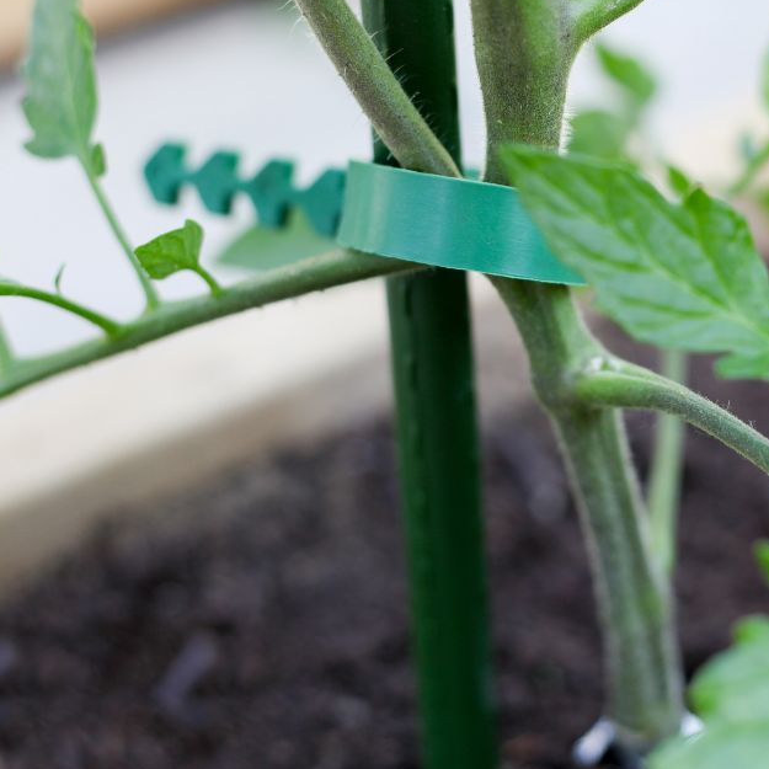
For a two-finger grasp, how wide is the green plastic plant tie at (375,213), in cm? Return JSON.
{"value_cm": 1.2}
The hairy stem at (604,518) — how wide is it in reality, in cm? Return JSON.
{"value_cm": 1.0}
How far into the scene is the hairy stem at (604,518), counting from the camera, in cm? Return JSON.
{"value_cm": 37.1}
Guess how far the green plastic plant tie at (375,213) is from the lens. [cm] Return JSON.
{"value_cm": 33.1}
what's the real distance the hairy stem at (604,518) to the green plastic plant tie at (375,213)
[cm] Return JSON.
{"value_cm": 7.2}
